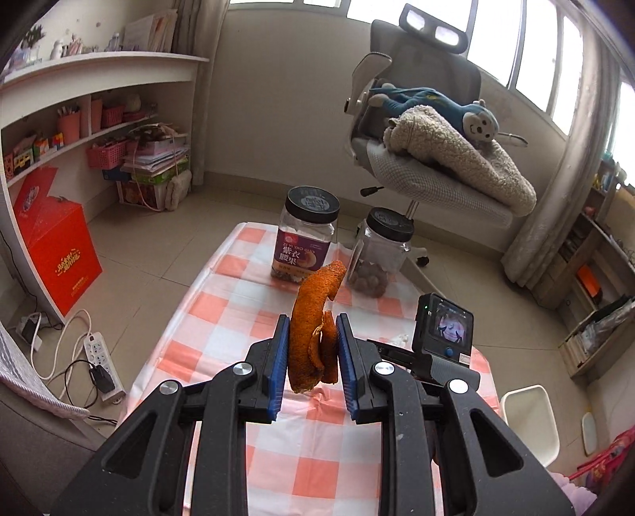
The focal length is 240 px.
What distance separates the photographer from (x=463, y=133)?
0.483 metres

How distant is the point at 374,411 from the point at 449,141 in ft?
1.813

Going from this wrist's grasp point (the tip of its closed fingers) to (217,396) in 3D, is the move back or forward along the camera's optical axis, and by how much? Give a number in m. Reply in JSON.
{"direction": "back", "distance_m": 0.069}

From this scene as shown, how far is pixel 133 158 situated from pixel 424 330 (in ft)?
3.953

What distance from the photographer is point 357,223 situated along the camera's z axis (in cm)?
130.7

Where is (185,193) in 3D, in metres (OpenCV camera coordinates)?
(-0.664, -0.360, 1.121)

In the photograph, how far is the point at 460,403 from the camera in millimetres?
55

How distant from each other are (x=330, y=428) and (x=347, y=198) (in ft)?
3.915

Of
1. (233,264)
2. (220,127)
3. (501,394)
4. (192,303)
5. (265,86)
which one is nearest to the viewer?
(192,303)

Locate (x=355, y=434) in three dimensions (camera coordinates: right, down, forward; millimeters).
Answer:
(59, 236, 274)

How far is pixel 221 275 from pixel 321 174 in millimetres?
947

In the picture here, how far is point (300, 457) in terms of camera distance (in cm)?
23.8

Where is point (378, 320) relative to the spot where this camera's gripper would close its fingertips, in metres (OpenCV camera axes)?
(0.125, 0.074, 0.316)

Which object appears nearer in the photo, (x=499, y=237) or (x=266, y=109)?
(x=266, y=109)

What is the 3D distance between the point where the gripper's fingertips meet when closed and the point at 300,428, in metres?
0.232

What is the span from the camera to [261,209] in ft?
3.962

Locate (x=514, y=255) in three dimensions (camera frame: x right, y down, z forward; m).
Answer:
(1.262, -0.047, 1.145)

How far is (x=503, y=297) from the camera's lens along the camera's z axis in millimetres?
1083

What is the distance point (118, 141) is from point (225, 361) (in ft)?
3.755

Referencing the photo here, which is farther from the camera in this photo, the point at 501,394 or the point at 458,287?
the point at 458,287

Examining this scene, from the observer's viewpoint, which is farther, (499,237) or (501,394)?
(499,237)

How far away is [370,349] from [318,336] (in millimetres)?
25

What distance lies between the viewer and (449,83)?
2.243ft

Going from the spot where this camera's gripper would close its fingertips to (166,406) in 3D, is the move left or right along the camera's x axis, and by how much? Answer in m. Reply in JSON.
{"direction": "left", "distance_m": 0.043}

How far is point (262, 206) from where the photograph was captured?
1.233 m

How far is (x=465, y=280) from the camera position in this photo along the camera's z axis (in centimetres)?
112.0

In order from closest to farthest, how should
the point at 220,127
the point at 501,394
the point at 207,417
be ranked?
the point at 207,417 → the point at 501,394 → the point at 220,127
